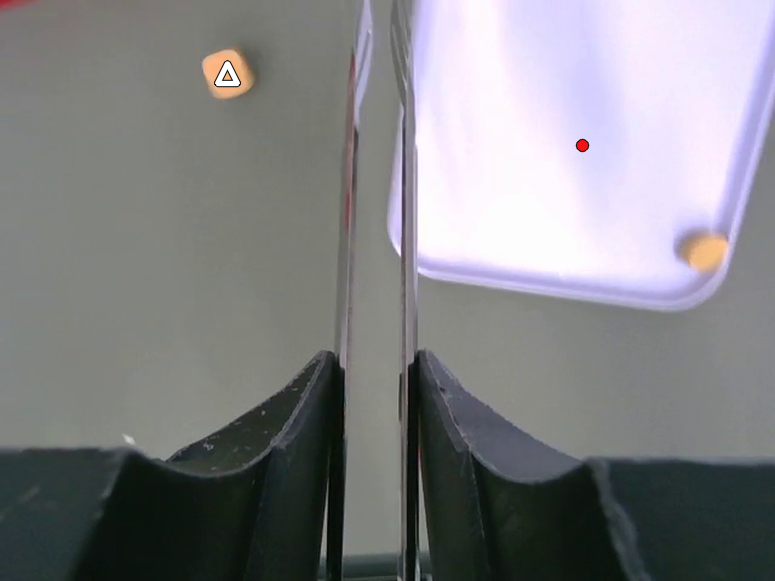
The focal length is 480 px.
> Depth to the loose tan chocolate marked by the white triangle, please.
About 30.4cm.
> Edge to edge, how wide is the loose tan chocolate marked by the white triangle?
About 3.1cm.
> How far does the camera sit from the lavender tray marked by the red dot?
About 30.8cm.
